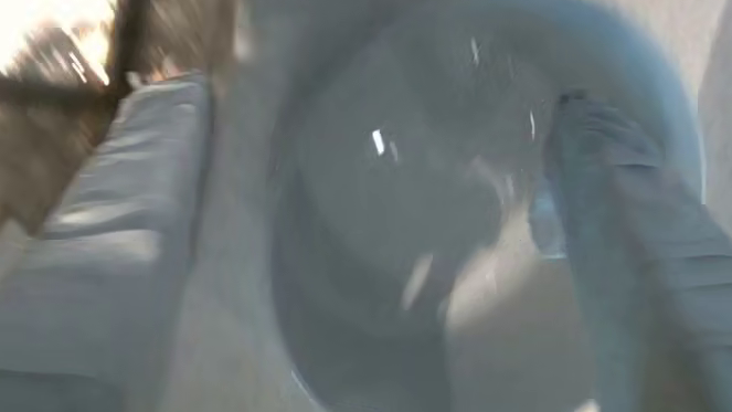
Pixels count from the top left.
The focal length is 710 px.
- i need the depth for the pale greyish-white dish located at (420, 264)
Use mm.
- 235 mm
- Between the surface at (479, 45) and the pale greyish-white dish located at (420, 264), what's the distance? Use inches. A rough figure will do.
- 3 in
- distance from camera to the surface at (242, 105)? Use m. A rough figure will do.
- 0.21 m
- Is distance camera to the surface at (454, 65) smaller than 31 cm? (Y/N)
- Y
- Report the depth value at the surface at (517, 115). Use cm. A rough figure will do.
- 23 cm
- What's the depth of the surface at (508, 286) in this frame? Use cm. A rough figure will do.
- 24 cm
